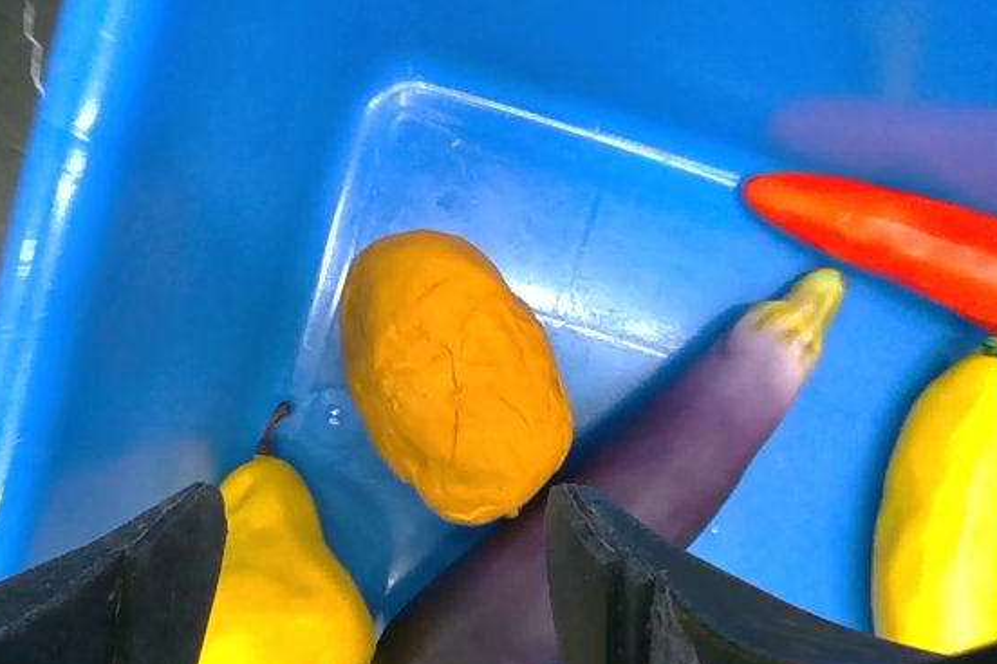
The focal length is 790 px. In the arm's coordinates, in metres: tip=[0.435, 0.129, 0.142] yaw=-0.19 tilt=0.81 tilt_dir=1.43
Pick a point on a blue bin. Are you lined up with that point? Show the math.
Blue bin: pixel (298, 110)
Where the gripper would land if lowered straight down: (404, 452)
Gap right in the image ≈ -0.031 m
Gap up in the image ≈ 0.097 m
Image right, in the arm's axes = (cos(yaw), sin(yaw)) = (cos(-0.19), sin(-0.19)) = (0.982, -0.189)
Image up, in the arm's axes = (-sin(yaw), cos(yaw)) = (0.189, 0.982)
Move = gap right × image right + gap up × image up = -0.031 × (0.982, -0.189) + 0.097 × (0.189, 0.982) = (-0.012, 0.101) m
Goal = tip + move = (0.435, 0.129) + (-0.012, 0.101) = (0.423, 0.230) m
Distance to move = √((-0.012)² + 0.101²) = 0.102 m
Lined up (within 0.02 m)? 0.102 ≥ 0.02, so no
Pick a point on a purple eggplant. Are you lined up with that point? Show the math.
Purple eggplant: pixel (465, 663)
Where the gripper would land if lowered straight down: (404, 452)
Gap right in the image ≈ 0.017 m
Gap up in the image ≈ -0.065 m
Image right, in the arm's axes = (cos(yaw), sin(yaw)) = (cos(-0.19), sin(-0.19)) = (0.982, -0.189)
Image up, in the arm's axes = (-sin(yaw), cos(yaw)) = (0.189, 0.982)
Move = gap right × image right + gap up × image up = 0.017 × (0.982, -0.189) + (-0.065) × (0.189, 0.982) = (0.004, -0.067) m
Goal = tip + move = (0.435, 0.129) + (0.004, -0.067) = (0.439, 0.062) m
Distance to move = √(0.004² + (-0.067)²) = 0.067 m
Lined up (within 0.02 m)? 0.067 ≥ 0.02, so no
